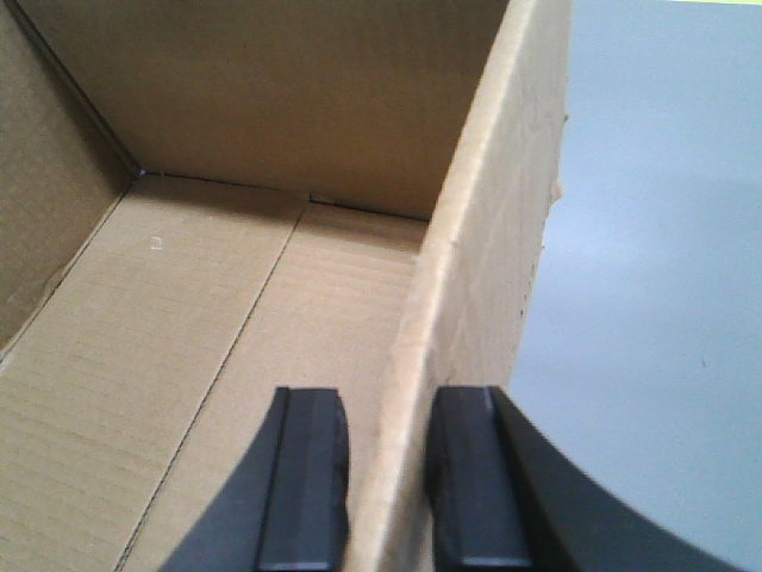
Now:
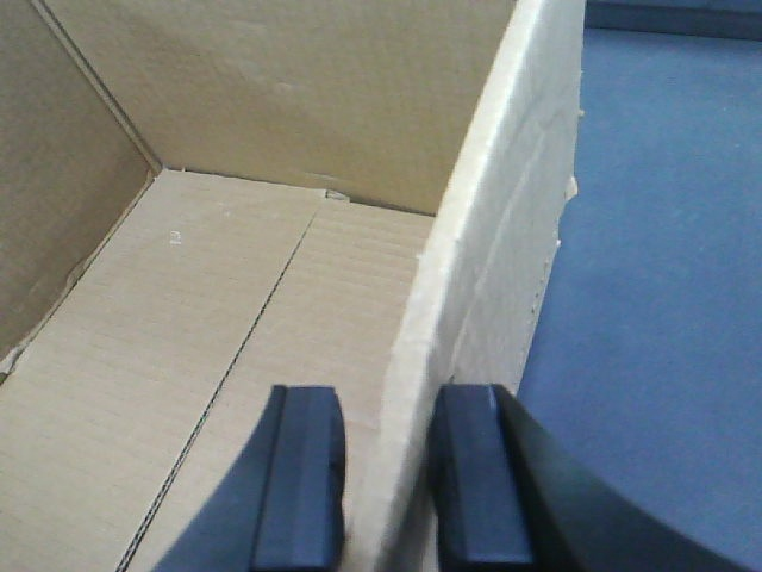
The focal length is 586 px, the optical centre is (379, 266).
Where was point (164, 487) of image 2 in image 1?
[153, 499]
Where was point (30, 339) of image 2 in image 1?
[7, 350]
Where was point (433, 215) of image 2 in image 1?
[420, 218]
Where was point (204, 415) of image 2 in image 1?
[192, 423]
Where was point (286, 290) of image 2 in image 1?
[276, 296]
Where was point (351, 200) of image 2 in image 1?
[335, 204]
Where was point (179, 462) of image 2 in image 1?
[168, 472]
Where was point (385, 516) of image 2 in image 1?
moved
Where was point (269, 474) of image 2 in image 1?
on the gripper
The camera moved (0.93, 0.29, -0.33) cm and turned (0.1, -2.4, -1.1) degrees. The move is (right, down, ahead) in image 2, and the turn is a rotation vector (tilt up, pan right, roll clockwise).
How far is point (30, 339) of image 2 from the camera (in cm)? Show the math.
Same point in image 1: (7, 350)
Lens distortion: small
With the camera's turn undone = (7, 350) rotated by (-0.1, 2.4, 1.1) degrees = (39, 342)
Disparity in x = 39 − 30 = 9 px, too small to triangulate
Depth ≈ 36.4 cm
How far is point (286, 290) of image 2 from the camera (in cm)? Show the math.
Same point in image 1: (276, 296)
Lens distortion: small
With the camera's turn undone = (276, 296) rotated by (-0.1, 2.4, 1.1) degrees = (301, 295)
Disparity in x = 301 − 286 = 15 px
Pixels from centre = 301 − 379 = -78 px
Depth = (focal length × move right − pixels from centre × move ahead) / disparity = (586 × 0.93 − (-78) × (-0.33)) / 15 = (544.98 − 25.74) / 15 = 519.24 / 15 = 34.6 cm
